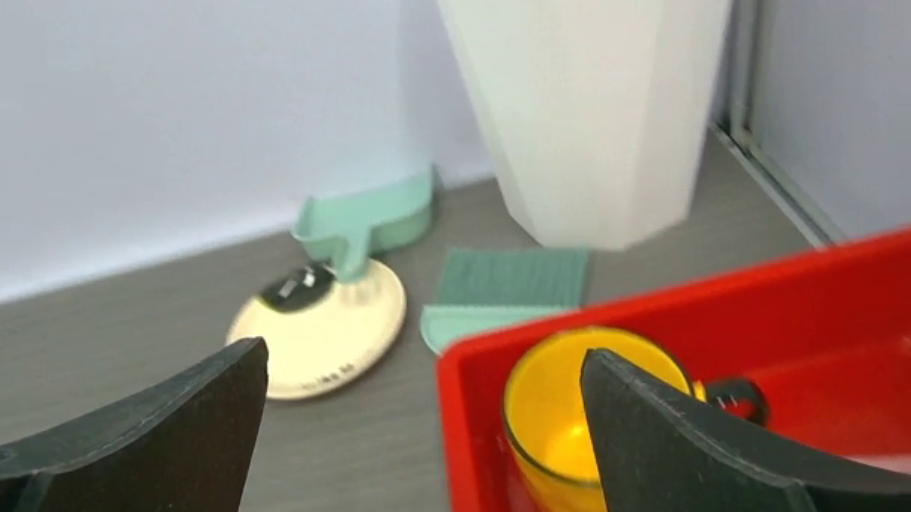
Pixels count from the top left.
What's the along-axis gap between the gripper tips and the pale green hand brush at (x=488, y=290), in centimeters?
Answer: 21.9 centimeters.
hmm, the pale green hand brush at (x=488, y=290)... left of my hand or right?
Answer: Right!
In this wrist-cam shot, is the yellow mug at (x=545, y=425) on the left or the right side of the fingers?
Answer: From what I can see, right.
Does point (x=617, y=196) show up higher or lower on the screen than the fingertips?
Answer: Point (x=617, y=196) is higher in the shot.
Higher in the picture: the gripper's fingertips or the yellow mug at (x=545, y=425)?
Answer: The gripper's fingertips are higher in the picture.
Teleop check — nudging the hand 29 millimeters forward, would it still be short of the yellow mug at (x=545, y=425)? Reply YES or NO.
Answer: YES
